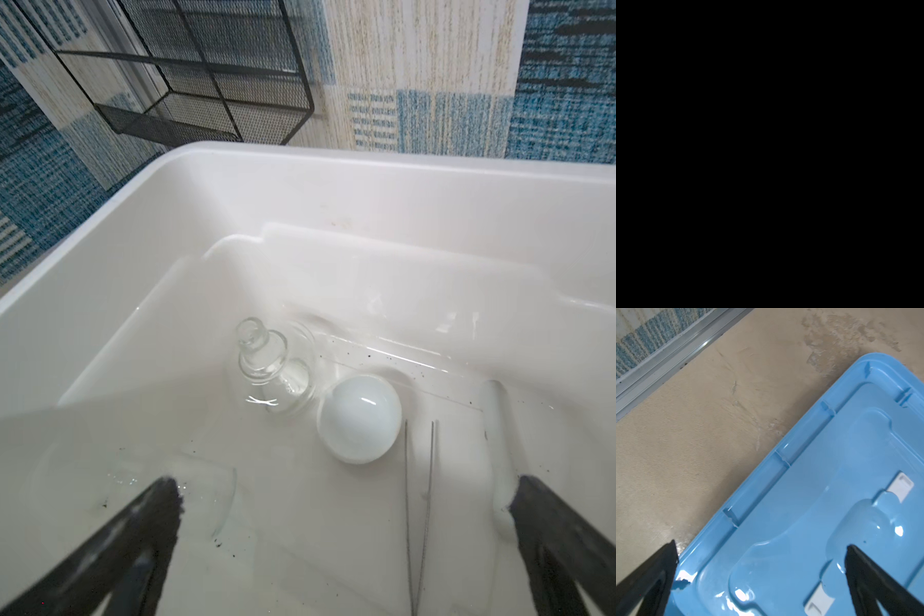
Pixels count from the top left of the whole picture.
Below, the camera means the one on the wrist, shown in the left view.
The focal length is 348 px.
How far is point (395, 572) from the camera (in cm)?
22.2
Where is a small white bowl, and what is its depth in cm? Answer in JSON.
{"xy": [358, 419], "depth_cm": 28.1}
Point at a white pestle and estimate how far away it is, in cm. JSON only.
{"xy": [497, 443], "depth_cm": 25.3}
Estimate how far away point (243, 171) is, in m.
0.256
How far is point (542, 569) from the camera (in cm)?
8.3
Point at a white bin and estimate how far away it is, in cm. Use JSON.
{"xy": [393, 176], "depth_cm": 21.8}
